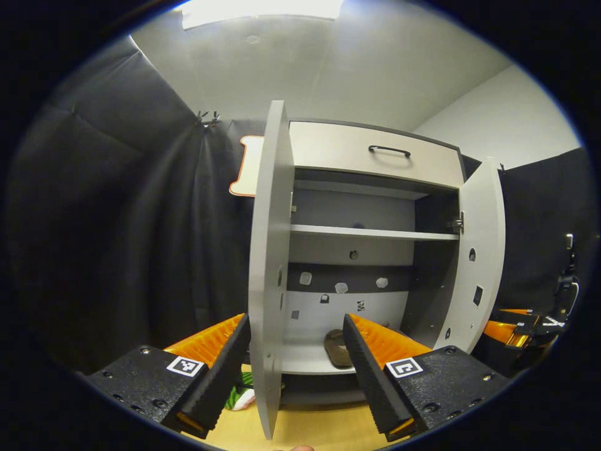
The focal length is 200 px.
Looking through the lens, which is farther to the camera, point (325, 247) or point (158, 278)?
point (325, 247)

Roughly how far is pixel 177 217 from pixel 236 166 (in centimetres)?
28.9

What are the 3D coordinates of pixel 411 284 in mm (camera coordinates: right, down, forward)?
(430, 255, 659)

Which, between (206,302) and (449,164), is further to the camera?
(206,302)

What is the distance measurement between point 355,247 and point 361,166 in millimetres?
379

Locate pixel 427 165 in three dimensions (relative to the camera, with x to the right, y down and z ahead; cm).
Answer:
(31.1, -16.8, 40.2)

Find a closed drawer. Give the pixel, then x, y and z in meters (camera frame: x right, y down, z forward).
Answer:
(374, 153), at (0.165, -0.181, 0.398)

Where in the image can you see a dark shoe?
[336, 348]

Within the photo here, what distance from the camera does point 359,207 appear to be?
2.255 feet

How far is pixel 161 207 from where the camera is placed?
1.513ft

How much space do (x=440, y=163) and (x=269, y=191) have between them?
0.489 metres

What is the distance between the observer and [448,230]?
1.579 ft

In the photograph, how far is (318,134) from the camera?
15.61 inches

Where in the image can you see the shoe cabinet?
(374, 250)

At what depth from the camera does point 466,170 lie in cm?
41.8

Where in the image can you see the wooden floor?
(311, 428)

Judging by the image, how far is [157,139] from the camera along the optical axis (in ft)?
1.299

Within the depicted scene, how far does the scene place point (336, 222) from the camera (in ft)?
2.246

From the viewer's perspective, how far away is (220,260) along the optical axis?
649 millimetres

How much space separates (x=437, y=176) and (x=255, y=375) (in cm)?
55.2
